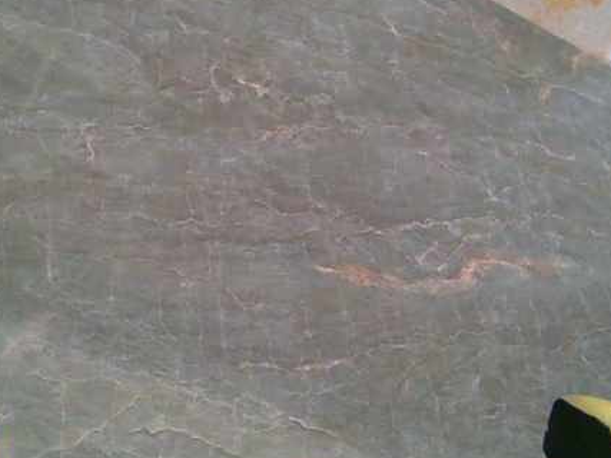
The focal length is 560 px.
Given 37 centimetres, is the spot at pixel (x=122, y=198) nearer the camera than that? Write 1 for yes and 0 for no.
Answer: 1
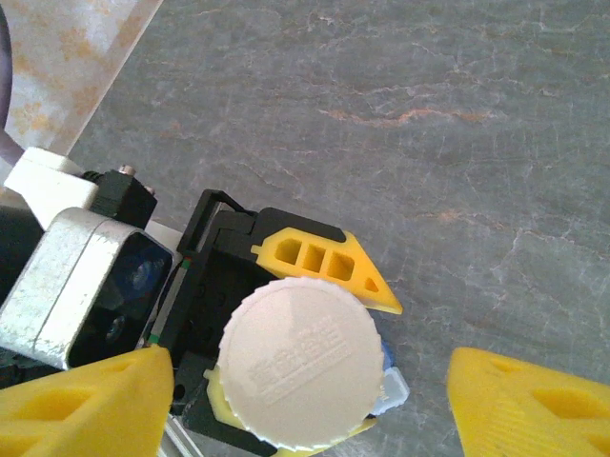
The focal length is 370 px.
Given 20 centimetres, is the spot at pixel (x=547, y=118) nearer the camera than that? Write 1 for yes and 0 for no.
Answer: 0
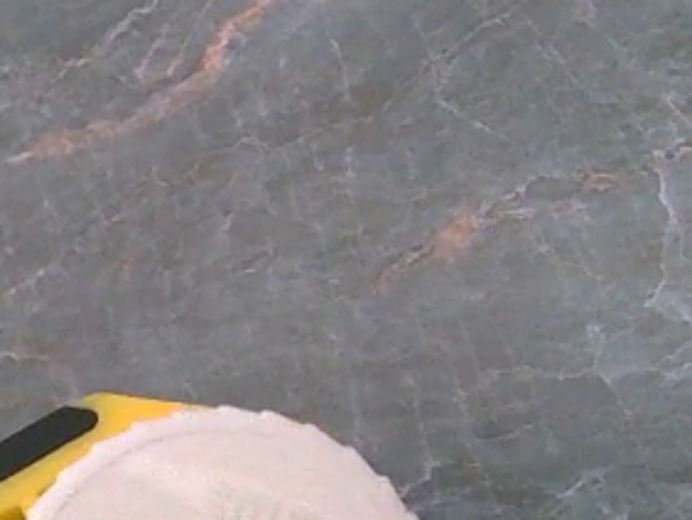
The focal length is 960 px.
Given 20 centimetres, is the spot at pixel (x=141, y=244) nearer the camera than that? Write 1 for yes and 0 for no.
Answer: 0
